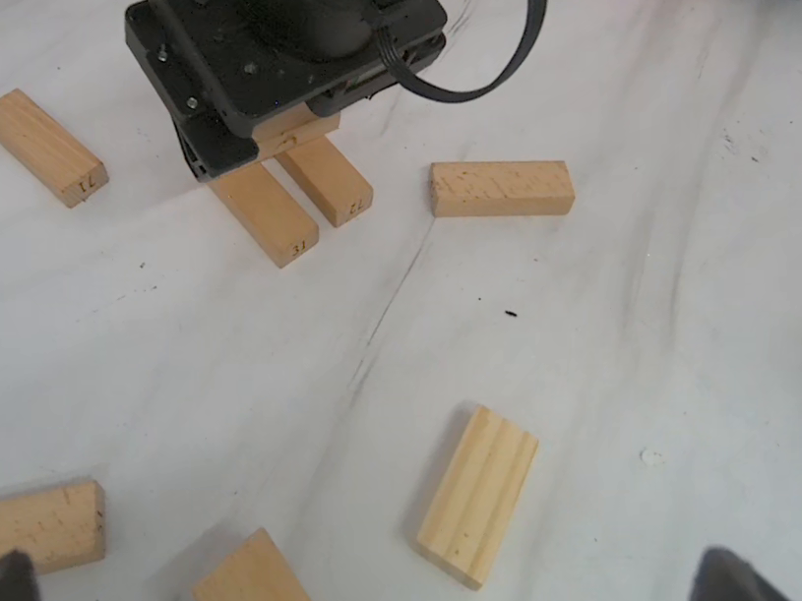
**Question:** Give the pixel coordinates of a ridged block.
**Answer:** 477,493

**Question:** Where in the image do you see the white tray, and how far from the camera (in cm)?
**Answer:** White tray not visible.

